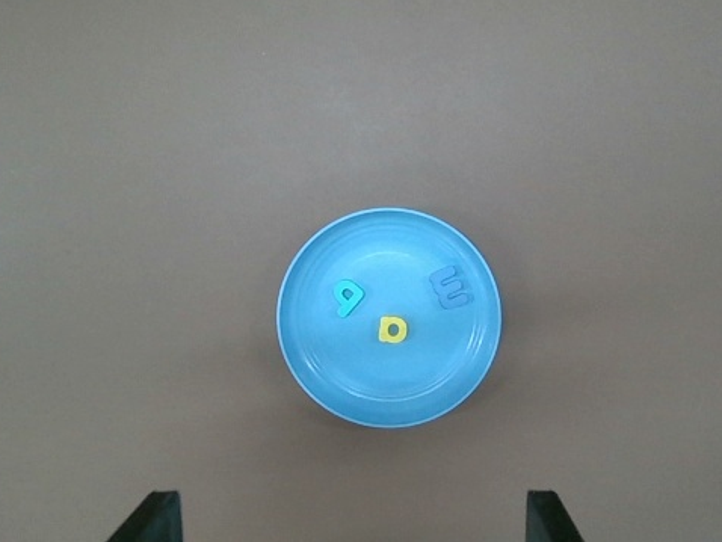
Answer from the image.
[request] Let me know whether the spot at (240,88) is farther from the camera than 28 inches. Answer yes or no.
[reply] no
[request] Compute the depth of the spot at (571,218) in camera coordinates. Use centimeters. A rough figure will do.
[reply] 52
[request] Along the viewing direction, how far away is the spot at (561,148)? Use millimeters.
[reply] 515
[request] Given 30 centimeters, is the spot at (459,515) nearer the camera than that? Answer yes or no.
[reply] no
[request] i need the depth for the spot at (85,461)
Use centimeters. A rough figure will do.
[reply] 57
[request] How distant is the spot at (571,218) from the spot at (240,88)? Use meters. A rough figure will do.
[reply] 0.32
